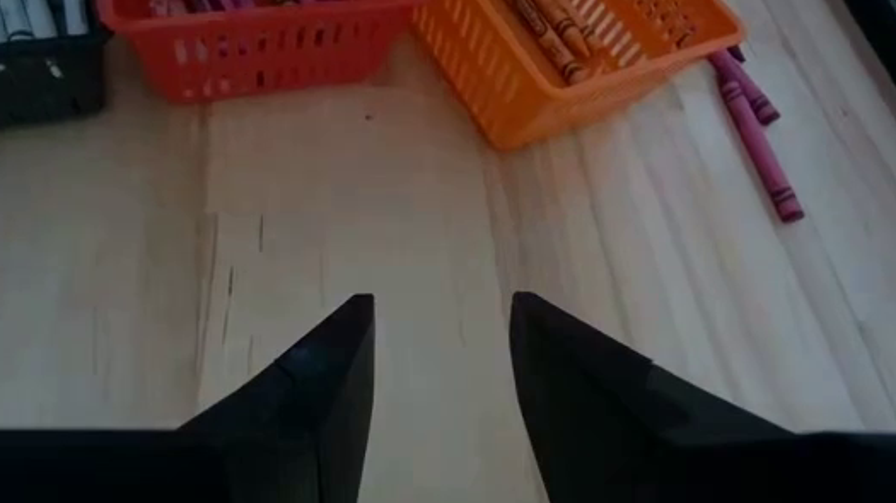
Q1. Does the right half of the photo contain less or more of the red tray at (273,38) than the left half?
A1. Less

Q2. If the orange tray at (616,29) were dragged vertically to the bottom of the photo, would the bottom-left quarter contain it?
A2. No

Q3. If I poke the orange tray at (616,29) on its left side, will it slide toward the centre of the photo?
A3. No

